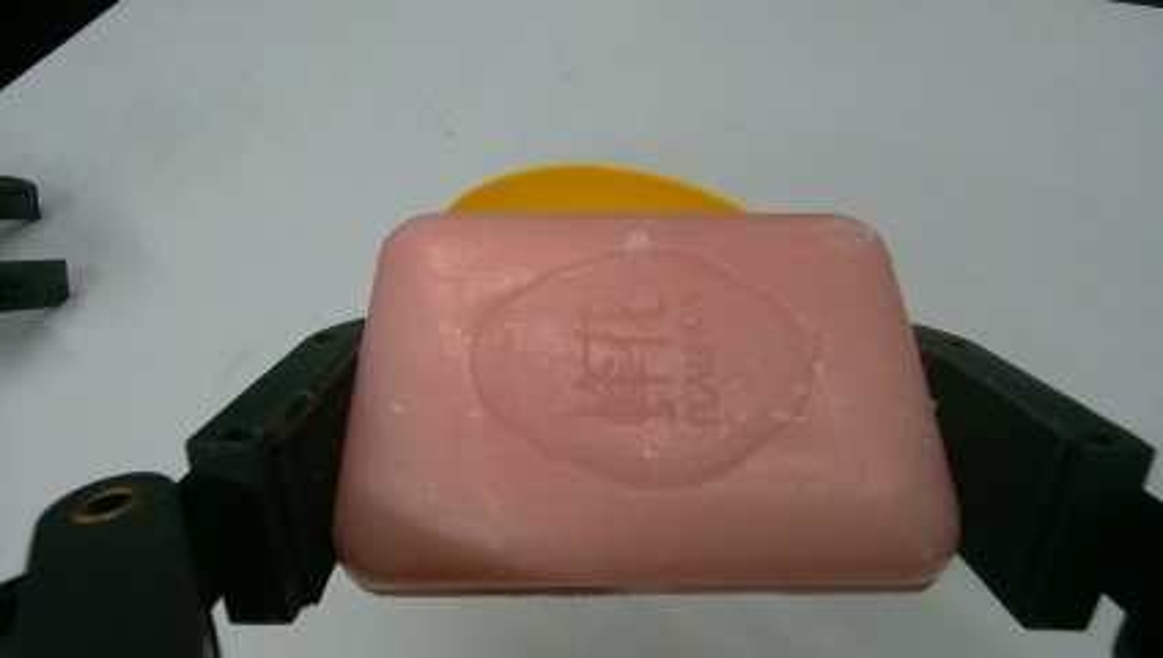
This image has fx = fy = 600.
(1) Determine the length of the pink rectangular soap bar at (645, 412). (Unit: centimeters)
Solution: 7 centimeters
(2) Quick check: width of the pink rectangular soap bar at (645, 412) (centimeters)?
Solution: 5 centimeters
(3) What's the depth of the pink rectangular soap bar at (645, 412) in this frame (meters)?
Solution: 0.07 meters
